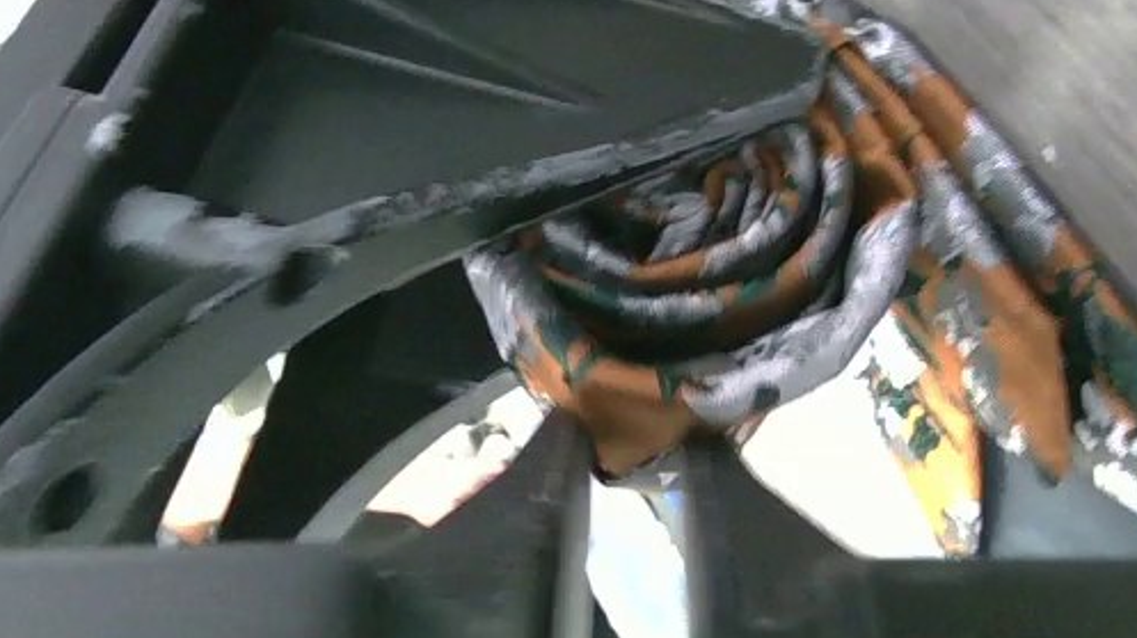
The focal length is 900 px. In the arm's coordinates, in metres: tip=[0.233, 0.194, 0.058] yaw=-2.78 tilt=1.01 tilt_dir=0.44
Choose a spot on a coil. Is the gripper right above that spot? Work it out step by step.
Coil: pixel (687, 259)
Spot straight below the gripper: (876, 293)
Offset right in the image ≈ -0.004 m
Offset up in the image ≈ 0.031 m
Image right, in the arm's axes = (cos(yaw), sin(yaw)) = (cos(-2.78), sin(-2.78)) = (-0.935, -0.354)
Image up, in the arm's axes = (-sin(yaw), cos(yaw)) = (0.354, -0.935)
Move = offset right · image right + offset up · image up = -0.004 · (-0.935, -0.354) + 0.031 · (0.354, -0.935) = (0.015, -0.028) m
Goal = tip + move = (0.233, 0.194) + (0.015, -0.028) = (0.248, 0.166) m
Length of the move = √(0.015² + (-0.028)²) = 0.032 m
Lined up (within 0.02 m)? 0.032 ≥ 0.02, so no
